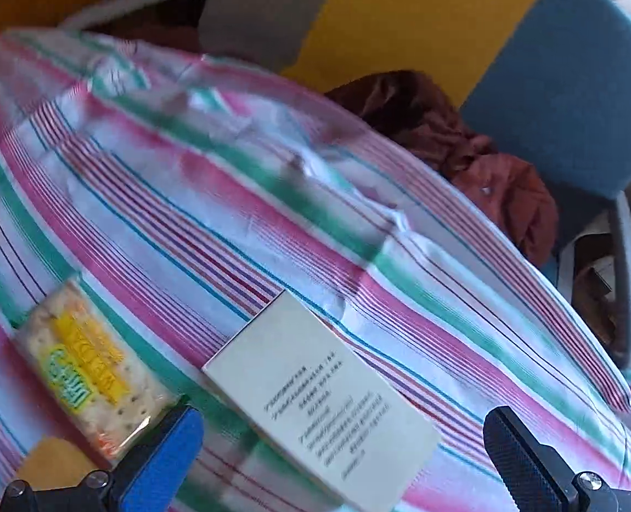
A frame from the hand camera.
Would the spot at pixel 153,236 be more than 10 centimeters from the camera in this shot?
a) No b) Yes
b) Yes
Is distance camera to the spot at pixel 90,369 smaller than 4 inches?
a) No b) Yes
a) No
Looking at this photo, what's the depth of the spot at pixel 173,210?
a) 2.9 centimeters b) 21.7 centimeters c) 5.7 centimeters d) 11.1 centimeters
b) 21.7 centimeters
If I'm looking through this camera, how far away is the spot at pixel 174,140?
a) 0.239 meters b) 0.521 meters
a) 0.239 meters
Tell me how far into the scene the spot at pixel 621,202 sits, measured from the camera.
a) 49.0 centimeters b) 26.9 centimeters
a) 49.0 centimeters
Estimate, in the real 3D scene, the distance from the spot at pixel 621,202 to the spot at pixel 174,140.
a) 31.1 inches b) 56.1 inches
a) 31.1 inches
